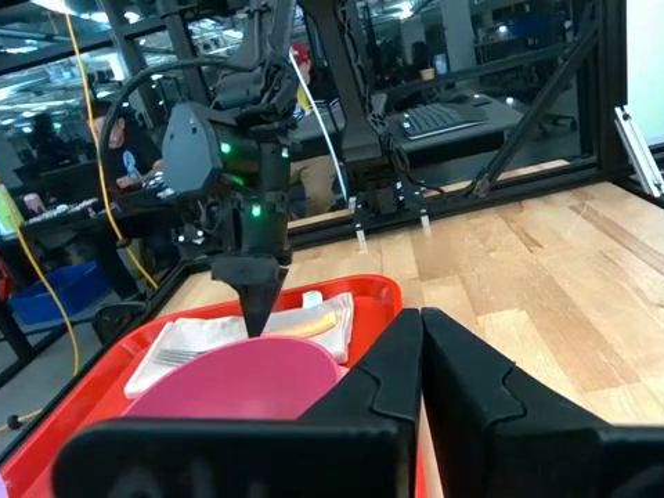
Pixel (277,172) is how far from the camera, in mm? 445 millimeters
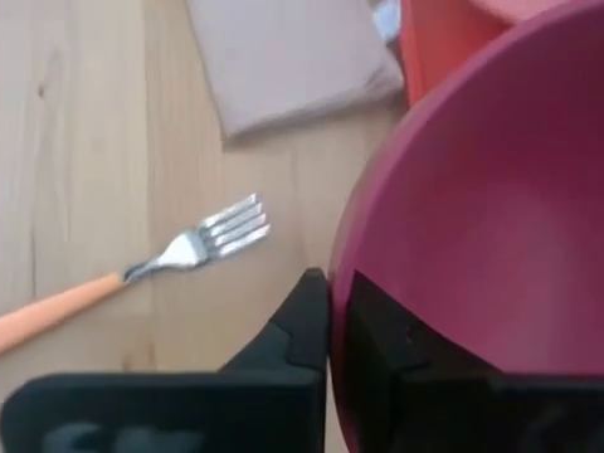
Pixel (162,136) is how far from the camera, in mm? 255 millimeters
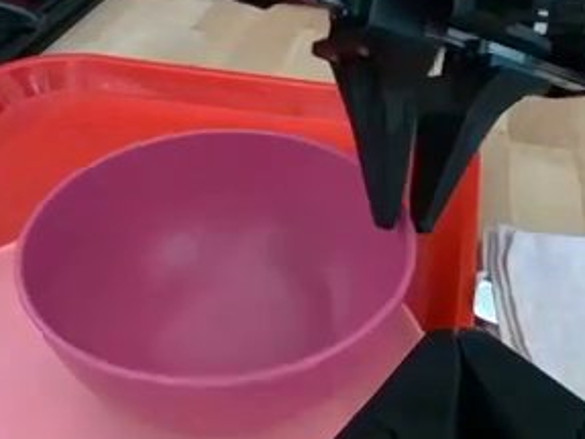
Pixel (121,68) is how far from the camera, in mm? 509 millimeters
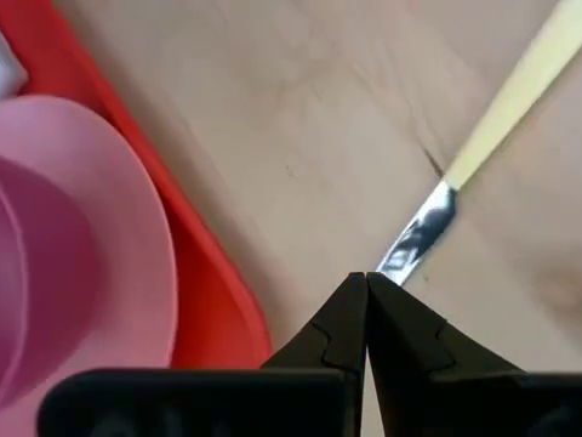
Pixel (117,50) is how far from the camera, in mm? 292 millimeters
